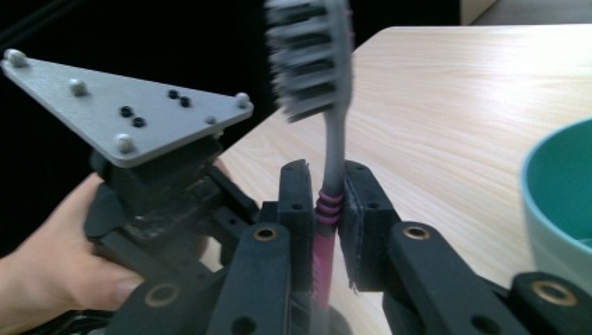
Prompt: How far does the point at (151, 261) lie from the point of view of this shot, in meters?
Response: 0.133 meters

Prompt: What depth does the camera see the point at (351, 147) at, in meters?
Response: 0.387 meters

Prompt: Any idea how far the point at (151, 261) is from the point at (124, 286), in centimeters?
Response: 1.4 centimeters

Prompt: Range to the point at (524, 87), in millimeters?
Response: 320 millimeters

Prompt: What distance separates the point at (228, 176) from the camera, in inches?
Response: 7.2 inches

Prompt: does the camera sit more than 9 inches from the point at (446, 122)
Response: yes

